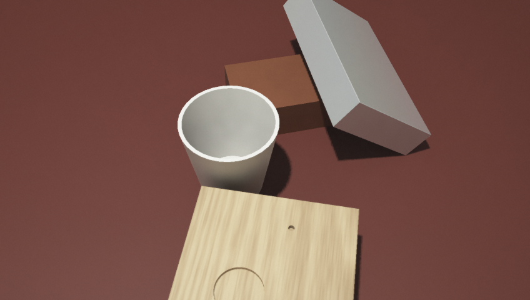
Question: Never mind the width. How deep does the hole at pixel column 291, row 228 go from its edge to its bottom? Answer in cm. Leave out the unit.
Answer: 0.4

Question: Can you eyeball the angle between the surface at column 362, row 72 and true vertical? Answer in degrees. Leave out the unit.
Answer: 53

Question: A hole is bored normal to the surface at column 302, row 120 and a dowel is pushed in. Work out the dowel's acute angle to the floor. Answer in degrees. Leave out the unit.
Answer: 0

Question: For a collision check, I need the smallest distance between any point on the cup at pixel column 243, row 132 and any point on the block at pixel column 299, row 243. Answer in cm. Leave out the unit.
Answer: 0.9

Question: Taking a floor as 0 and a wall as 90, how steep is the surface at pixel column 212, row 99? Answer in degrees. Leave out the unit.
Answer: 81

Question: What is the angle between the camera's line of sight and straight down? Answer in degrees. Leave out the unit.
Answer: 39

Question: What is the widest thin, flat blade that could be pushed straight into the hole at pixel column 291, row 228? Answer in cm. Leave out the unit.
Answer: 0.5

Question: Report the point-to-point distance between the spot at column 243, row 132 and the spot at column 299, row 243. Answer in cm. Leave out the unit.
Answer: 13.1

